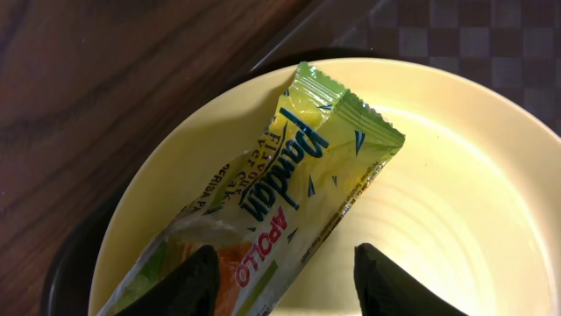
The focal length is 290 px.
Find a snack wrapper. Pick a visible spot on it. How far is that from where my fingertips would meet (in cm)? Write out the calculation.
Where the fingertips would meet: pixel (280, 259), depth ≈ 9.5 cm
Snack wrapper: pixel (267, 211), depth ≈ 10.1 cm
Ahead = object depth − fingertip depth = 10.1 − 9.5 = 0.6 cm
Right of the fingertips ≈ -0.4 cm
Down from the fingertips ≈ -1.5 cm
Straight-line distance = √(ahead² + right² + down²) = √(0.6² + (-0.4)² + (-1.5)²) = 1.7 cm
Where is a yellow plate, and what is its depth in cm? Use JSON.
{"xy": [457, 211], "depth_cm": 11.0}
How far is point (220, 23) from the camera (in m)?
0.126
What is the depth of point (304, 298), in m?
0.116
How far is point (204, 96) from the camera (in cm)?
12.4
